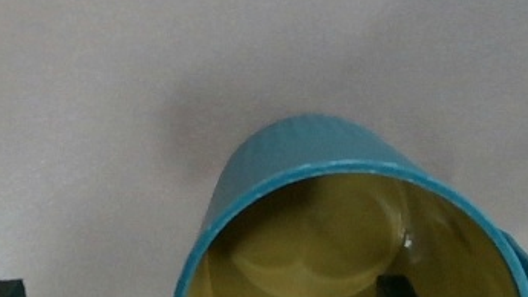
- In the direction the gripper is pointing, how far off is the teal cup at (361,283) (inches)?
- 2.0 inches
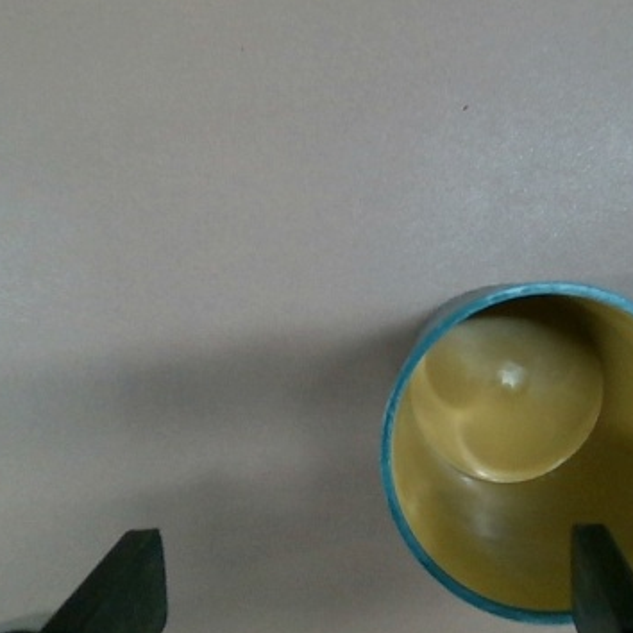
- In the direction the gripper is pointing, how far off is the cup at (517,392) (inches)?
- 3.7 inches
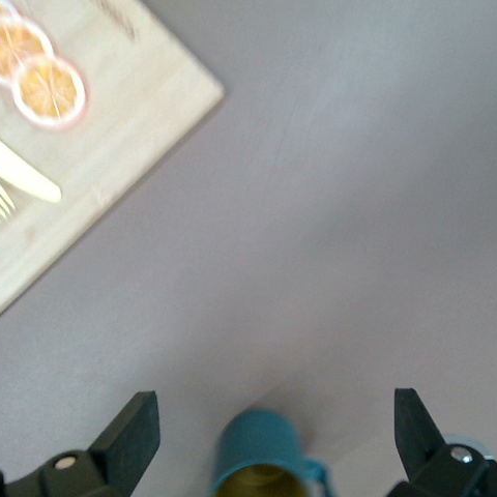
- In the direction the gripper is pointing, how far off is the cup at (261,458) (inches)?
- 4.7 inches
